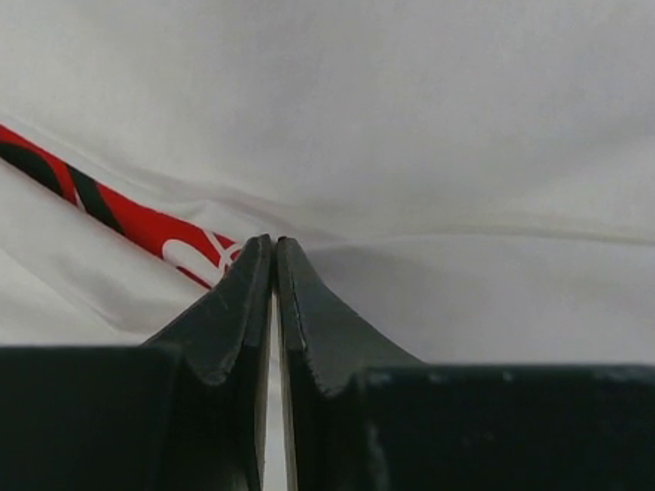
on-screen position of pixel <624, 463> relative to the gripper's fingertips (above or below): below
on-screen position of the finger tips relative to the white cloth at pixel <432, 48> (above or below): below
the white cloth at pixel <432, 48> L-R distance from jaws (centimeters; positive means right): 3.8
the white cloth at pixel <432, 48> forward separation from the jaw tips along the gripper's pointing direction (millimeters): 31
